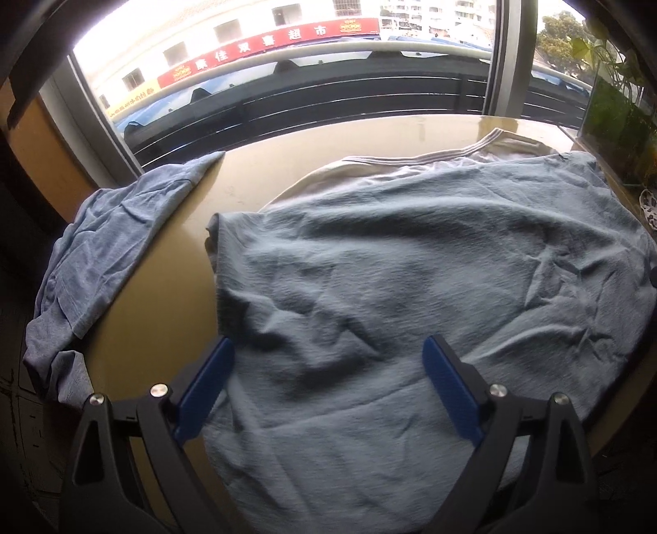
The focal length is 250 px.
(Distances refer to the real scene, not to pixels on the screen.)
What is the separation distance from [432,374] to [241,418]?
3.63 inches

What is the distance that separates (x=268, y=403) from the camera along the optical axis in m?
0.108

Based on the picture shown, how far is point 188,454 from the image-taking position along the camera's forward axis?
3.95 inches

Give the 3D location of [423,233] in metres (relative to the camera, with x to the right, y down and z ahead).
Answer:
(0.056, -0.021, 0.141)

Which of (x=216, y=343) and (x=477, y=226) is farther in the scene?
(x=477, y=226)

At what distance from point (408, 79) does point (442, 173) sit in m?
0.468

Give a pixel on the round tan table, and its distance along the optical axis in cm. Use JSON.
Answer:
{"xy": [164, 307], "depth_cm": 15.5}

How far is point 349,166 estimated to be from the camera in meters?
0.188

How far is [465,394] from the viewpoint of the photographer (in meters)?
0.066

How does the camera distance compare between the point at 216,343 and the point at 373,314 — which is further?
the point at 373,314

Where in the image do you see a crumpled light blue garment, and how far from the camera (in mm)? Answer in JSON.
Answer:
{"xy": [411, 267], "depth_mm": 132}

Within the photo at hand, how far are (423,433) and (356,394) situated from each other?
0.124ft

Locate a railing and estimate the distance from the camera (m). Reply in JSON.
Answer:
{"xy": [329, 94], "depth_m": 0.470}

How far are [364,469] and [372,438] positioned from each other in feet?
0.051

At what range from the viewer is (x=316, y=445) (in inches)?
3.72

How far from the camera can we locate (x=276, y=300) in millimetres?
131

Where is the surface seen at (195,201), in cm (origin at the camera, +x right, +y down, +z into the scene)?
(-13.0, -6.5, 21.4)

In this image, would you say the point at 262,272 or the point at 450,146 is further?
the point at 450,146

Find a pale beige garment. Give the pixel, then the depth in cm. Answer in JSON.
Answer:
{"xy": [411, 164], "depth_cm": 18.9}

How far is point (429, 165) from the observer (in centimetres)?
18.7

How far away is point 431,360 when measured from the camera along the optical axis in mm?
96

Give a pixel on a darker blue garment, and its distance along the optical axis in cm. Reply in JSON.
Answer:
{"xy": [114, 246], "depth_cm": 18.9}
